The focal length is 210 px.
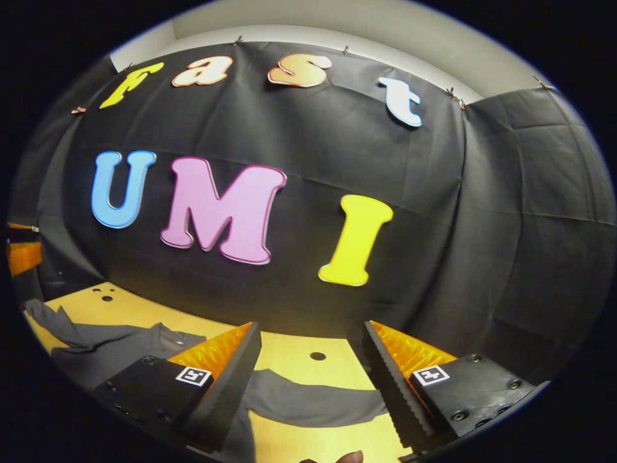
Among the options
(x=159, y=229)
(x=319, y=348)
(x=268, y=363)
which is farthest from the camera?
(x=319, y=348)

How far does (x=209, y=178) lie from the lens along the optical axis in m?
0.536

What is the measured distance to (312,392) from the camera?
359mm

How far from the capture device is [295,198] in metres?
0.576

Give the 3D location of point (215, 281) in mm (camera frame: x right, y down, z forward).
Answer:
(-297, 179, 593)

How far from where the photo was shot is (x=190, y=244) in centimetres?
55.7

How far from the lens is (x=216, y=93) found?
510mm

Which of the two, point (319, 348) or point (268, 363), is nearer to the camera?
point (268, 363)

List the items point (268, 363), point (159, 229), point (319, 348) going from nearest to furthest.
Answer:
point (268, 363), point (159, 229), point (319, 348)

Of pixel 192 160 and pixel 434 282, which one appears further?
pixel 434 282

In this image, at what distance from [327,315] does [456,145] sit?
3.068ft

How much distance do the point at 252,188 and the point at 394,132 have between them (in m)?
0.527

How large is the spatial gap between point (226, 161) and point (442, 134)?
0.833 metres

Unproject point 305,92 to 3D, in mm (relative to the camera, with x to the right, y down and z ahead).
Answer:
(-10, -538, 551)

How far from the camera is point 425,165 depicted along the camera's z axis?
24.75 inches

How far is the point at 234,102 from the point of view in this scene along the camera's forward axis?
52.5 centimetres

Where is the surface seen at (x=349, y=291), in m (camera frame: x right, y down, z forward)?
(0.134, 0.223, 0.641)

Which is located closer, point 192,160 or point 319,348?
point 192,160

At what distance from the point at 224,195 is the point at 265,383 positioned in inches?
23.12

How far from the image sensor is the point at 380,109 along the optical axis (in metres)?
0.588

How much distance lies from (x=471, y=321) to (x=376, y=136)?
0.770 m

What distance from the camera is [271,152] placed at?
557 millimetres

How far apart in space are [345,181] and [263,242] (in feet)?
1.026
